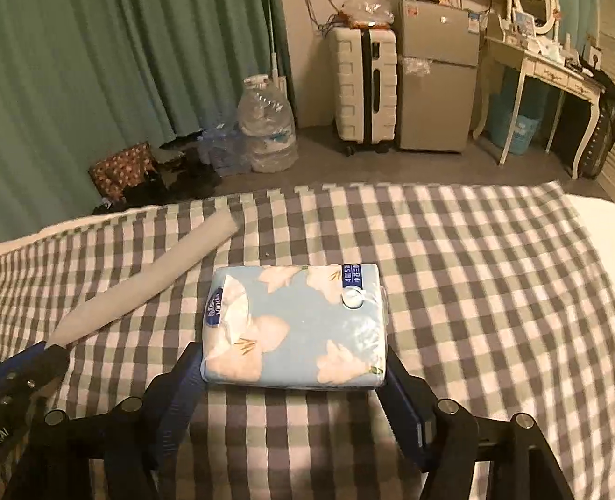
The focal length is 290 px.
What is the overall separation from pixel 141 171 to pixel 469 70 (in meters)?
1.67

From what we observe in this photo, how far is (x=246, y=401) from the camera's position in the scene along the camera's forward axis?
11.6 cm

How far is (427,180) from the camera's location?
1.19 m

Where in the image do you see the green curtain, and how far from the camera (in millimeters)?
[81,75], 849 millimeters

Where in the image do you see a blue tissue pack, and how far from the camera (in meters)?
(295, 325), 0.106 meters

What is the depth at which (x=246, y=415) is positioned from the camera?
11.2 cm

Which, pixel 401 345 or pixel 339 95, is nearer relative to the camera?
pixel 401 345

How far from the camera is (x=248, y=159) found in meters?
1.26

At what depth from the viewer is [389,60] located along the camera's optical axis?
991 millimetres

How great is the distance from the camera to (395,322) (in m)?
0.13

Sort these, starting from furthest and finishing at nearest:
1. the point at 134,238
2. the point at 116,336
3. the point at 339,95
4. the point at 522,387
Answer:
the point at 339,95, the point at 134,238, the point at 116,336, the point at 522,387

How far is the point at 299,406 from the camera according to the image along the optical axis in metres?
0.11

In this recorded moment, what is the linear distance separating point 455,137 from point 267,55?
108.7 centimetres

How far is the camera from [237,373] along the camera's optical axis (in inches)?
3.85

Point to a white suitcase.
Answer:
(364,85)

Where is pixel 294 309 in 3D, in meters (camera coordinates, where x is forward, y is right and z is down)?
(0.111, -0.005, 0.023)

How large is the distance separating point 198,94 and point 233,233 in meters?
1.73

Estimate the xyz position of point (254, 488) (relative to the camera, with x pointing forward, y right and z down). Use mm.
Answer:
(89, -21, 99)

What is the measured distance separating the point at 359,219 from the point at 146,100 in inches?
71.41

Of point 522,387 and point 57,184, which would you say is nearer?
point 522,387
